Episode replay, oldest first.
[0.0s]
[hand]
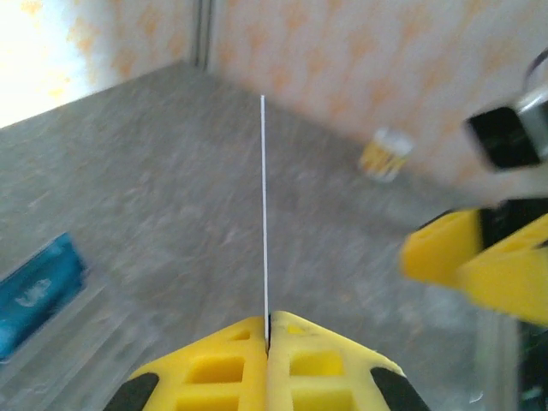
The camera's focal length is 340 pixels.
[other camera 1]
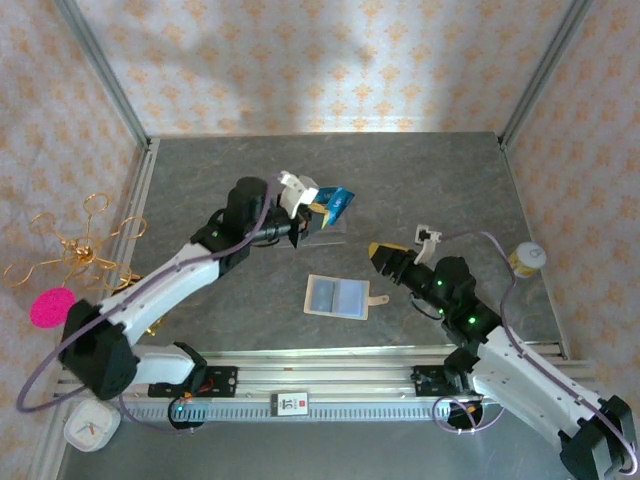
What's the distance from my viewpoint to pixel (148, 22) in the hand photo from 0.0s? 63.1 cm
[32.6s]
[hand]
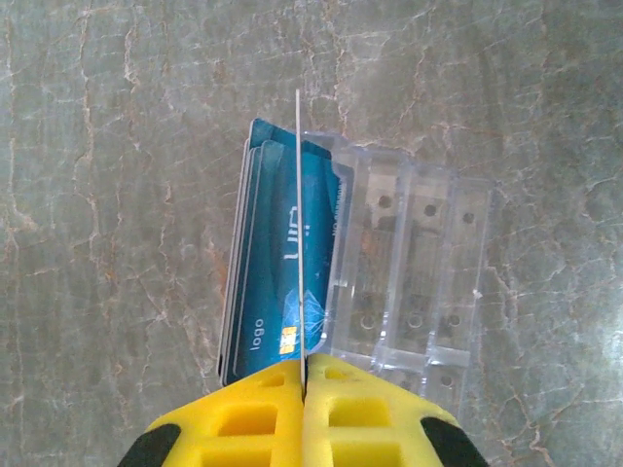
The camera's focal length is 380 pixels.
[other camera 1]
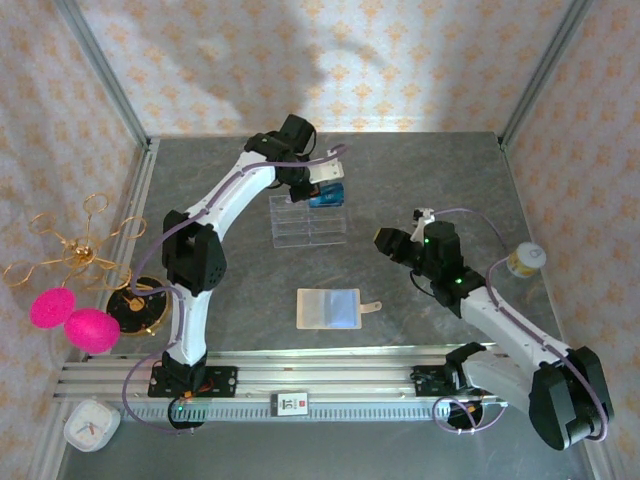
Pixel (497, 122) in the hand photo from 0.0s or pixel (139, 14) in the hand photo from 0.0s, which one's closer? pixel (497, 122) in the hand photo from 0.0s
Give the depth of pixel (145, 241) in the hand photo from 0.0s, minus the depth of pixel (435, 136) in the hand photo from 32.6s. 17.7 cm
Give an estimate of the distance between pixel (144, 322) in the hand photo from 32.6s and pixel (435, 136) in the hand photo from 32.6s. 23.3 cm
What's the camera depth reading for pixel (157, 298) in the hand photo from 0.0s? 36.2 cm
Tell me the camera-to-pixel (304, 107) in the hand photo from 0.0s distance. 74.1 cm
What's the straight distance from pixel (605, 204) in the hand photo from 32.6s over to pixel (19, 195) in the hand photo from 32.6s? 40.1 cm
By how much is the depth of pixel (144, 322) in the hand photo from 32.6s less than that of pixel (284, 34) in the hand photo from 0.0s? 40.3 cm
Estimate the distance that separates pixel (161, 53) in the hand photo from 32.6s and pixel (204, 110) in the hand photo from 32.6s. 5.5 cm
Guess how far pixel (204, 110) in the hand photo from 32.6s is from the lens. 26.4 cm
